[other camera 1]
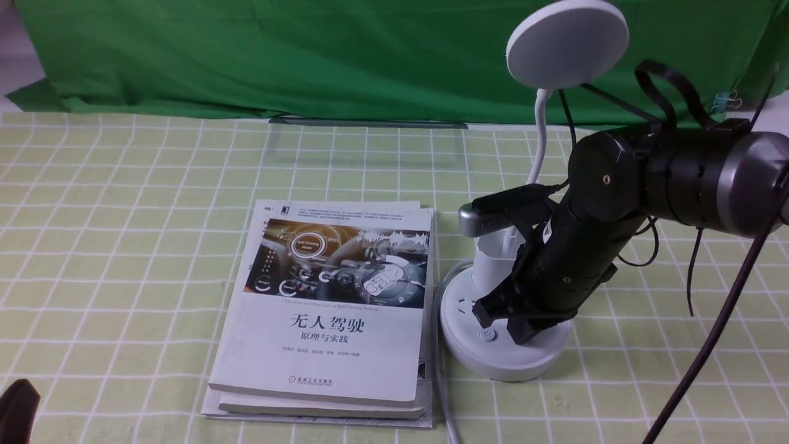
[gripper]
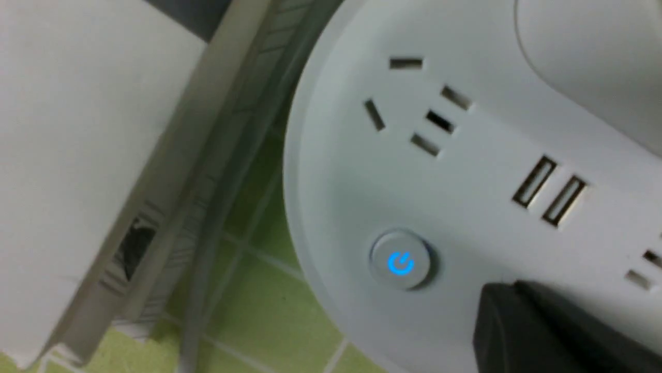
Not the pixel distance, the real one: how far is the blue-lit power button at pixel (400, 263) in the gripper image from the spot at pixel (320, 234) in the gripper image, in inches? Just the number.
0.9
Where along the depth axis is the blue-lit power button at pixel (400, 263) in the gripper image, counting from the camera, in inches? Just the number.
4.7
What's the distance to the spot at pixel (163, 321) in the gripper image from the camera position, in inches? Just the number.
6.6
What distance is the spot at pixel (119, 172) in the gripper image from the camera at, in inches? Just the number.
4.5
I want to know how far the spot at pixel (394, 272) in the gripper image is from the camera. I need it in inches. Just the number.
4.7
